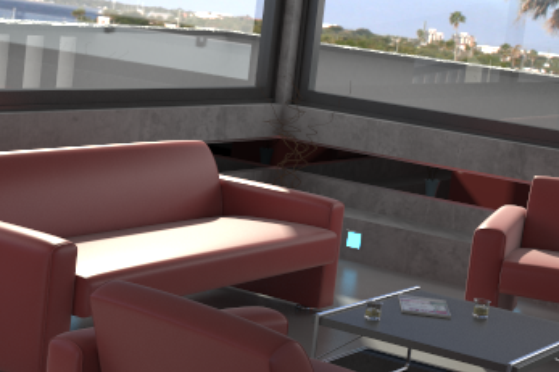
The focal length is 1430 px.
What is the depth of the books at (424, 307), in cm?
682.7
